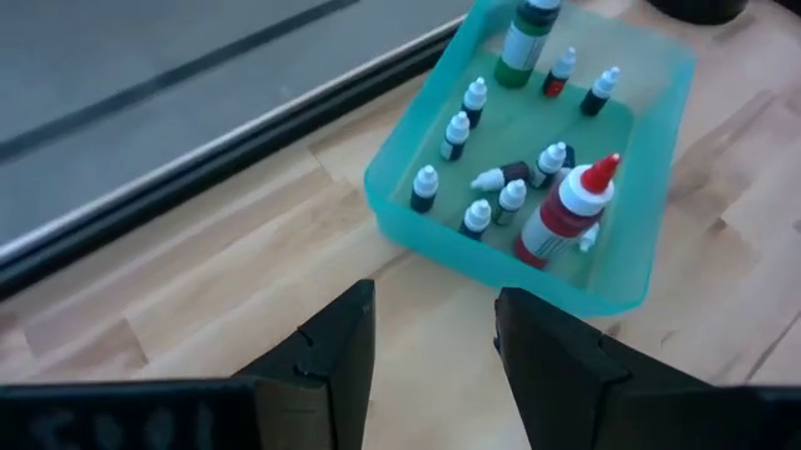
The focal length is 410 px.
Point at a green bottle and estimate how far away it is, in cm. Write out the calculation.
Location: (530, 25)
Edge pixels: (508, 32), (543, 48)
Span in the image = sqrt((543 - 508)^2 + (48 - 32)^2) = 38 px
Real span: about 3.3 cm
Distance = focal length * real span / span in the image = 410 * 3.3 / 38 = 35.6 cm
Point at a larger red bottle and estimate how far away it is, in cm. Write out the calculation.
Location: (568, 213)
Edge pixels: (552, 187), (588, 228)
Span in the image = sqrt((588 - 552)^2 + (228 - 187)^2) = 55 px
Real span: about 3.2 cm
Distance = focal length * real span / span in the image = 410 * 3.2 / 55 = 23.9 cm
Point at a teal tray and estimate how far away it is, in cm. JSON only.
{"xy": [593, 283], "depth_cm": 30.5}
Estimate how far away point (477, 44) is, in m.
0.40
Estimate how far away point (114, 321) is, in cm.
27.5
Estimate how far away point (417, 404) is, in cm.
26.4
